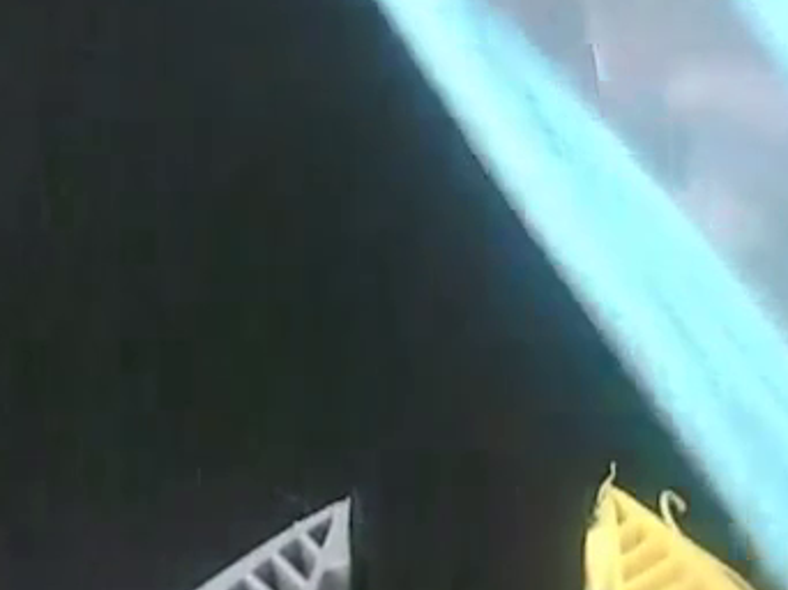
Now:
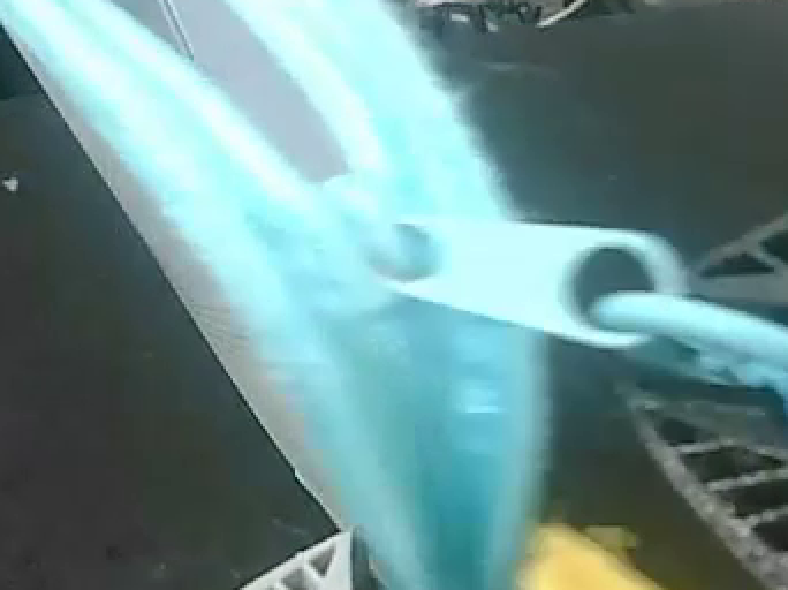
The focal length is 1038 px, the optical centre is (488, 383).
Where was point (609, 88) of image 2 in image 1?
out of view
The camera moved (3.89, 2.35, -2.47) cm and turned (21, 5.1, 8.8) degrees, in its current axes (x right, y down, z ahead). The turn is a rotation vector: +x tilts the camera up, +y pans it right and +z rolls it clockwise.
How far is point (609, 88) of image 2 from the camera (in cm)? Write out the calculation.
In image 1: out of view, so can't triangulate
Depth by eye ≈ 53.8 cm
